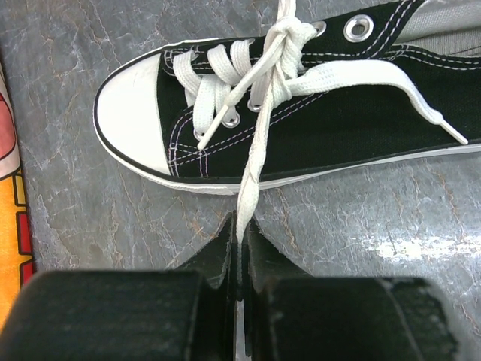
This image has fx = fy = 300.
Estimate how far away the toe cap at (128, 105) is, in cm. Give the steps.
Real span ≈ 5.9 cm
Opposite edges: (125, 65), (134, 165)
Apparent span = sqrt((134 - 125)^2 + (165 - 65)^2) = 100 px
Distance = focal length * real span / apparent span = 300 * 5.9 / 100 = 17.7 cm
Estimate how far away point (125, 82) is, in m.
0.168
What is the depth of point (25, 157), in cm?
25.2
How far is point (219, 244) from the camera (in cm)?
10.0
